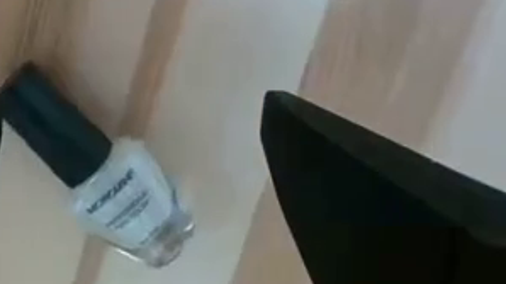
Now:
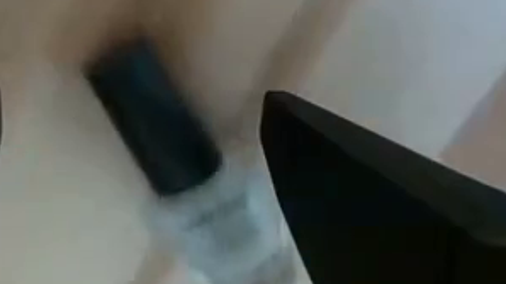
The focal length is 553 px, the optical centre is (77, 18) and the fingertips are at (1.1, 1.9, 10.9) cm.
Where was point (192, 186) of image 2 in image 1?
[92, 174]
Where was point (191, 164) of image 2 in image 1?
[89, 157]
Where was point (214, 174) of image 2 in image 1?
[107, 160]
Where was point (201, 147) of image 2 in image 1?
[97, 142]
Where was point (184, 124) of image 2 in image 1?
[81, 127]
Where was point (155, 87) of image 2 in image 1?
[57, 101]
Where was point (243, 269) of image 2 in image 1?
[146, 232]
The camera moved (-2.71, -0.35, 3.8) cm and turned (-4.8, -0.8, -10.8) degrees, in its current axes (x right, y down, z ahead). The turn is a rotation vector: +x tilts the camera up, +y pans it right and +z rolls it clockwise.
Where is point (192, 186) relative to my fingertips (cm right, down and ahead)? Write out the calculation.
Match in image 1: (92, 174)
Lens distortion: small
With the camera's turn undone = (92, 174) rotated by (4.8, 0.8, 10.8) degrees = (75, 126)
Disparity in x = 75 - 192 = -117 px
Pixels from centre = 75 - 77 = -2 px
Depth = (focal length · move right - pixels from centre · move ahead) / disparity = (553 · (-2.71) - (-2) · 3.8) / (-117) = (-1498.63 - (-7.6)) / (-117) = -1491.03 / (-117) = 12.7 cm
Right of the camera = (x - centre x) · depth / focal length = (192 - 77) · 12.7 / 553 = 2.6 cm
Down from the camera = (y - centre y) · depth / focal length = (186 - 18) · 12.7 / 553 = 3.9 cm
Offset = (right, down, depth) - fingertips = (2.6, 3.9, 12.7) - (1.1, 1.9, 10.9) = (1.5, 2.0, 1.8) cm
Between the fingers? no
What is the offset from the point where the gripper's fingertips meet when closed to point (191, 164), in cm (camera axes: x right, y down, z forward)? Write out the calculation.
Match in image 1: (89, 157)
Lens distortion: small
With the camera's turn undone = (89, 157) rotated by (4.8, 0.8, 10.8) degrees = (75, 109)
Disparity in x = 75 - 191 = -116 px
Pixels from centre = 75 - 77 = -2 px
Depth = (focal length · move right - pixels from centre · move ahead) / disparity = (553 · (-2.71) - (-2) · 3.8) / (-116) = (-1498.63 - (-7.6)) / (-116) = -1491.03 / (-116) = 12.9 cm
Right of the camera = (x - centre x) · depth / focal length = (191 - 77) · 12.9 / 553 = 2.7 cm
Down from the camera = (y - centre y) · depth / focal length = (164 - 18) · 12.9 / 553 = 3.4 cm
Offset = (right, down, depth) - fingertips = (2.7, 3.4, 12.9) - (1.1, 1.9, 10.9) = (1.6, 1.5, 2.0) cm
Between the fingers? no
